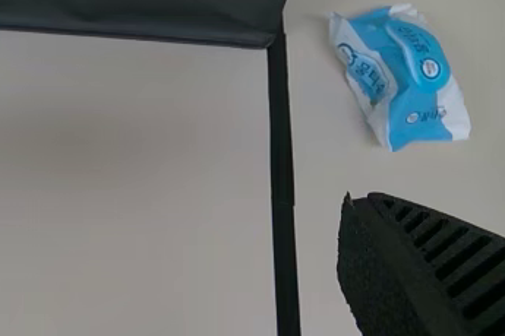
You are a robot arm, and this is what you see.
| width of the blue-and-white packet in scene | 82 mm. |
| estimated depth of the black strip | 455 mm. |
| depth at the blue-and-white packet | 465 mm. |
